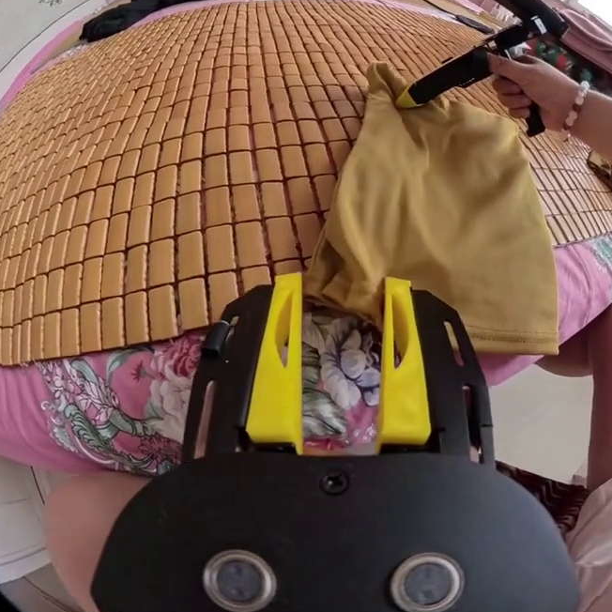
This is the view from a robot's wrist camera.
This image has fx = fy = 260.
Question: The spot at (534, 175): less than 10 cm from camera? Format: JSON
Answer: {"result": false}

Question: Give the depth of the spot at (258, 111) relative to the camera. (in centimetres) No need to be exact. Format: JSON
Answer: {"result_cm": 24}

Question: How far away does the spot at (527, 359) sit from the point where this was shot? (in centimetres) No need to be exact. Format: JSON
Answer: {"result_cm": 21}

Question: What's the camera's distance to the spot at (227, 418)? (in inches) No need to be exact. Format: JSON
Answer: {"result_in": 3}

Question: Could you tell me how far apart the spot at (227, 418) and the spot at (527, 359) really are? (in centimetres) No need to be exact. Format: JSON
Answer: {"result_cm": 28}

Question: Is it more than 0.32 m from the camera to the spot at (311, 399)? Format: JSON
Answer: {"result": false}

